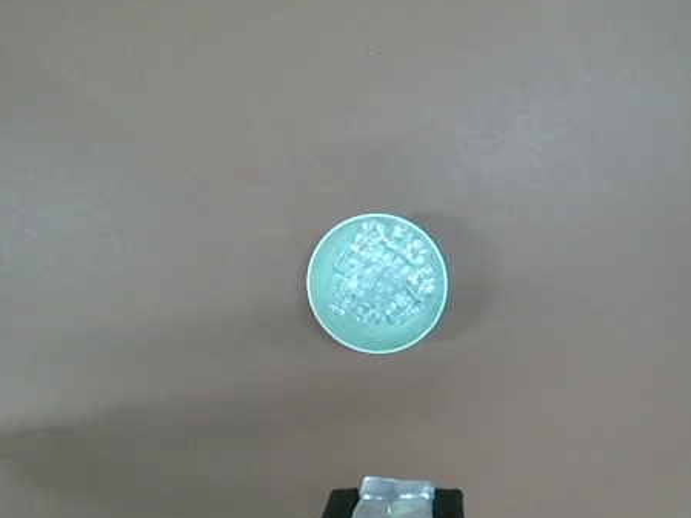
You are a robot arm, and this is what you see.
Question: To pick up the pale green bowl, how wide is it across? Tell me briefly.
Answer: Looks like 14 cm.

Question: Before the grasp: does the piled ice seen at (388, 280) fit within a 5.1 cm grip aperture?
Answer: No.

Question: Quick one: depth of the pale green bowl? Answer in a sentence.
Answer: That's 59 cm.

